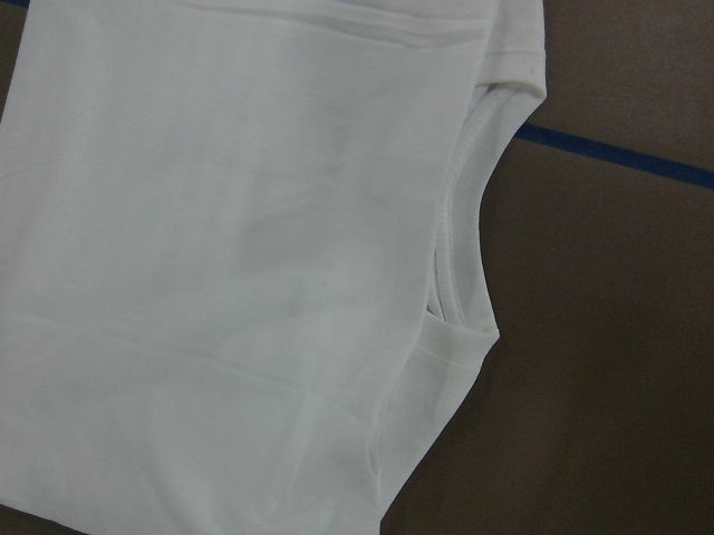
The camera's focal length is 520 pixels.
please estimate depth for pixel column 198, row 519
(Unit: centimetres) ~31.0 centimetres
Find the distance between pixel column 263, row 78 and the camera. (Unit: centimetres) ~33.8 centimetres
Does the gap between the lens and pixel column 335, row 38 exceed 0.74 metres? No
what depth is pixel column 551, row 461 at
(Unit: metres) ~0.287 metres
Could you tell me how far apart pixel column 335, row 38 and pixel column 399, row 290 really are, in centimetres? ~16.8 centimetres
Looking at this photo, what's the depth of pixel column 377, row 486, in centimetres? ~29.7 centimetres
